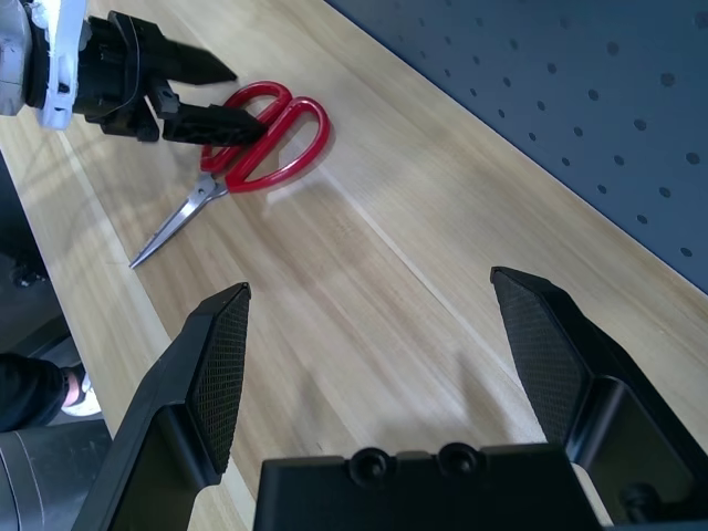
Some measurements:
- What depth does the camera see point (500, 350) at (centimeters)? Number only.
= 22.1
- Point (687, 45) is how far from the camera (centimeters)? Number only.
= 14.7
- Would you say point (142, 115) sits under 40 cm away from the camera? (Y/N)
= Y
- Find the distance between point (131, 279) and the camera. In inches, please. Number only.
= 11.2
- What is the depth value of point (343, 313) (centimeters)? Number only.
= 24.6
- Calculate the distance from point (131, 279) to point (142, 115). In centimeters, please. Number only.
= 10.4
